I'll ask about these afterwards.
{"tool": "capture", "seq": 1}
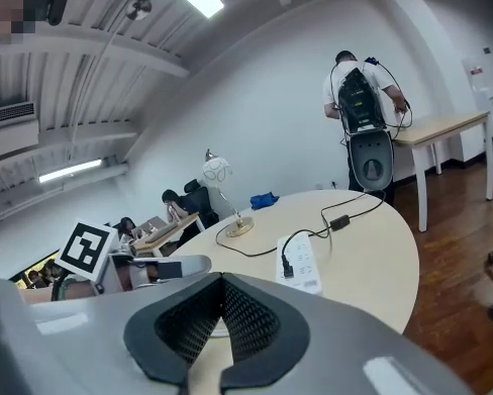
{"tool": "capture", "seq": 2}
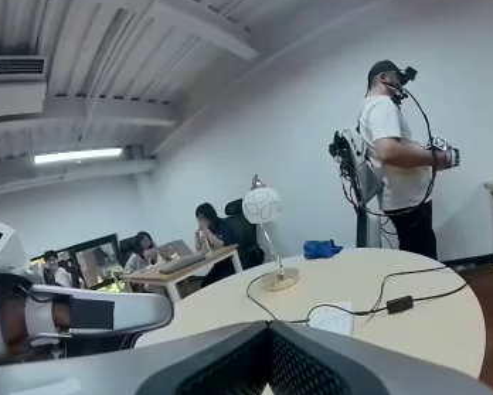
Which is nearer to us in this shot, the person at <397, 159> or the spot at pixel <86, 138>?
The person at <397, 159>

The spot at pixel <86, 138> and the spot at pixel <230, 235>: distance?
2.65 meters

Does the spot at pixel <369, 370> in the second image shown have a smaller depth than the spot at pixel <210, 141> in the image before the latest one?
Yes

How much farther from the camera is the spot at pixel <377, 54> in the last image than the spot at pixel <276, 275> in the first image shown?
1.09 meters

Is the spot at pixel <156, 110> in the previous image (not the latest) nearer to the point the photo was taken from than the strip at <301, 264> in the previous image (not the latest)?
No

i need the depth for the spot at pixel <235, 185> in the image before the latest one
2.00 meters

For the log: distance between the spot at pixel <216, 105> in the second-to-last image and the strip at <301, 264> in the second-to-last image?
2.03 meters

